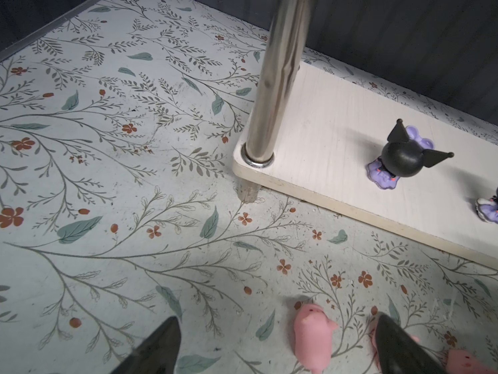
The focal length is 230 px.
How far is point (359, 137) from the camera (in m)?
0.258
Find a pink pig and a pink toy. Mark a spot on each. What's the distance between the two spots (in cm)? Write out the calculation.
Pink pig: at (314, 326), depth ≈ 18.3 cm
Pink toy: at (465, 368), depth ≈ 20.4 cm
Offset across the image ≈ 14.9 cm
Depth offset = 20.4 - 18.3 = 2.1 cm
Straight-line distance = √(offset across the image² + depth offset²) = √(14.9² + 2.1²) = 15.0 cm
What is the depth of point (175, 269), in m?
0.200
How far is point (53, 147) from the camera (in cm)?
22.4
